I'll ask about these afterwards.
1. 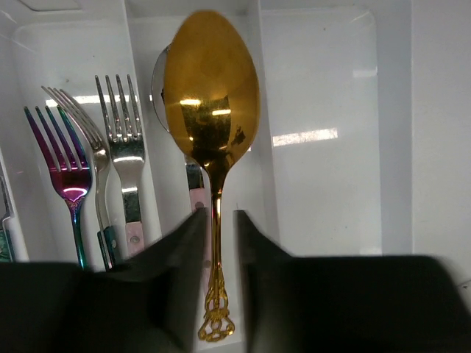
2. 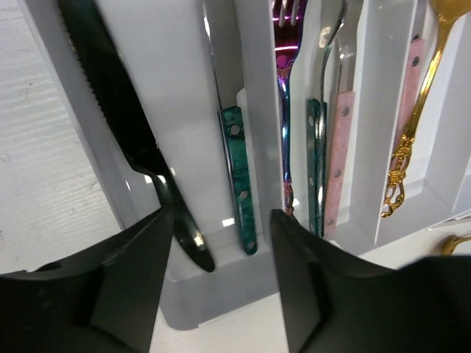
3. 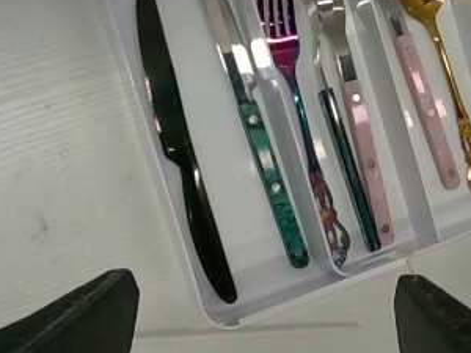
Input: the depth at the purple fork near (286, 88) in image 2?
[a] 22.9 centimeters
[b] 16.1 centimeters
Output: [b]
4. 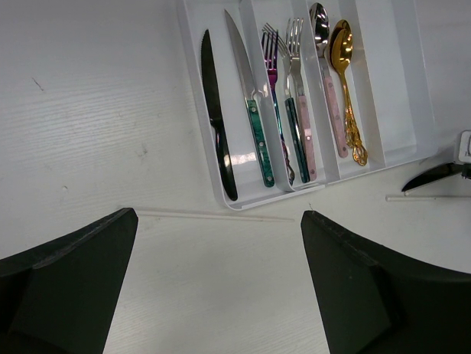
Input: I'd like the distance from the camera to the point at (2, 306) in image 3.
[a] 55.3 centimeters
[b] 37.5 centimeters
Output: [b]
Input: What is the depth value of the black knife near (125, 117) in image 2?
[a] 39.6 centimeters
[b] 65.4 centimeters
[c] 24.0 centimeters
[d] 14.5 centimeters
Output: [d]
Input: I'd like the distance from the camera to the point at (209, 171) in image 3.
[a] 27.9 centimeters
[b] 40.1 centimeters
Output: [b]
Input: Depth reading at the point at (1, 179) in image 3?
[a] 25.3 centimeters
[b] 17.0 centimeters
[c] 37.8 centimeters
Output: [c]
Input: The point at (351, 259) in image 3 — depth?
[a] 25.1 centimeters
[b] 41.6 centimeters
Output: [b]
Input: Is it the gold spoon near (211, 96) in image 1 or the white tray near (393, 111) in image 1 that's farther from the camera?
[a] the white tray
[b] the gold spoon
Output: [a]
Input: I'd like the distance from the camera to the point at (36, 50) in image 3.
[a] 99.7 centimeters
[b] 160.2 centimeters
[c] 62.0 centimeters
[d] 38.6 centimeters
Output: [d]
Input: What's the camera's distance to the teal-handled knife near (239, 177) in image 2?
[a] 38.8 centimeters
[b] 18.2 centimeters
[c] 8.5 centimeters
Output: [b]
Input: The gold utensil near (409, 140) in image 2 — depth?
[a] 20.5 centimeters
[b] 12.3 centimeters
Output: [a]
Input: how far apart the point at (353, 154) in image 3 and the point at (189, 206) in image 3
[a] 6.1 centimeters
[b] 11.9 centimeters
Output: [b]
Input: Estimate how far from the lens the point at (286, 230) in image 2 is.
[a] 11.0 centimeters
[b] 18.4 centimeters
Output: [a]
